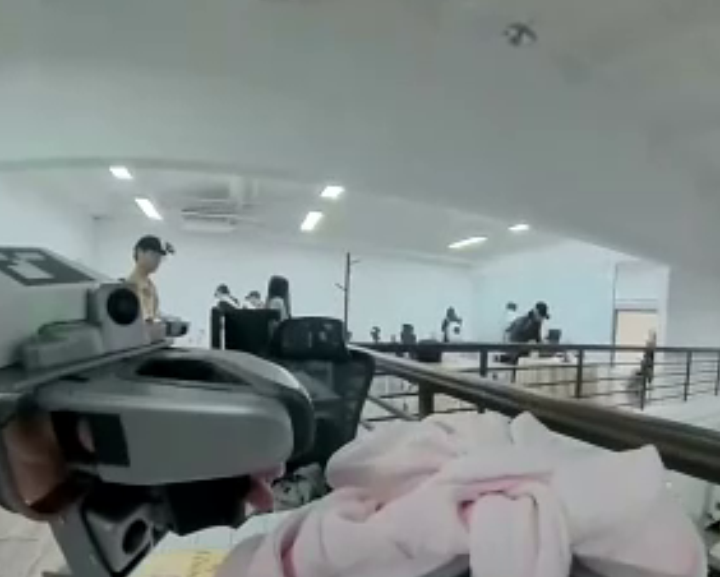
closest to cam between the point at (626, 200) and the point at (322, 121)?
The point at (322, 121).
please estimate depth for the point at (427, 93)
3.05 m.
Tell me the distance between the camera and the point at (363, 146).
3.04 m.
Given 2 m, is the point at (328, 93) nearer the camera than that? True or false?
False.
